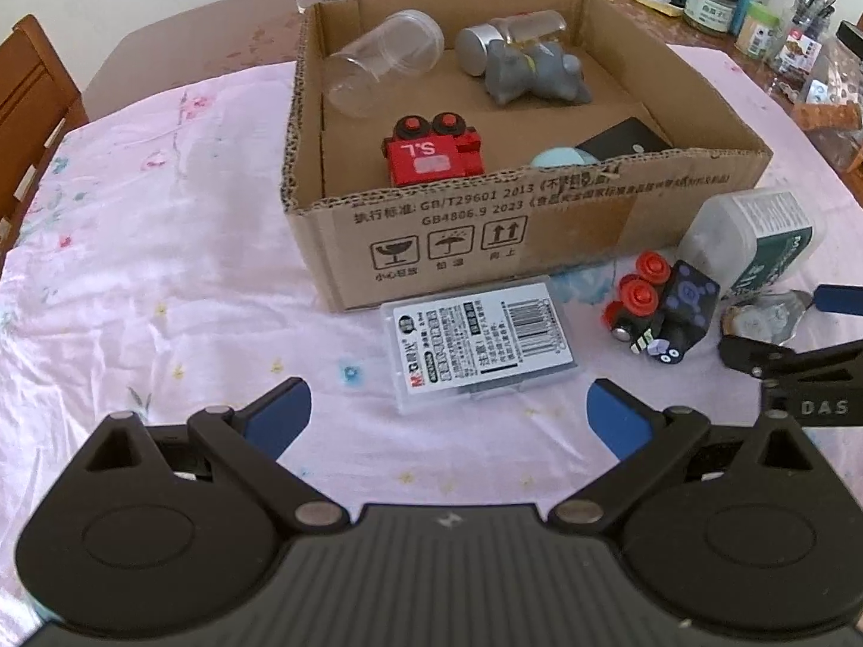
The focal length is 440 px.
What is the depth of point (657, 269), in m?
0.203
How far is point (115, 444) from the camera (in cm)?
7.3
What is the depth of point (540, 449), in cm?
18.2
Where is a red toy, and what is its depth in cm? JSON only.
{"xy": [434, 158], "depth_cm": 22.0}
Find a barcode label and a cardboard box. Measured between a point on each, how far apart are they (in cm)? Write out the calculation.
Barcode label: at (481, 343), depth ~ 20.0 cm
Cardboard box: at (514, 230), depth ~ 19.2 cm
Difference across the image ~ 5.2 cm
Depth difference = 20.0 - 19.2 = 0.8 cm
Straight-line distance = sqrt(difference across the image**2 + depth difference**2) = sqrt(5.2**2 + 0.8**2) = 5.3 cm
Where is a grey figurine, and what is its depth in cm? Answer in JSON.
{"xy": [532, 72], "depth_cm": 27.7}
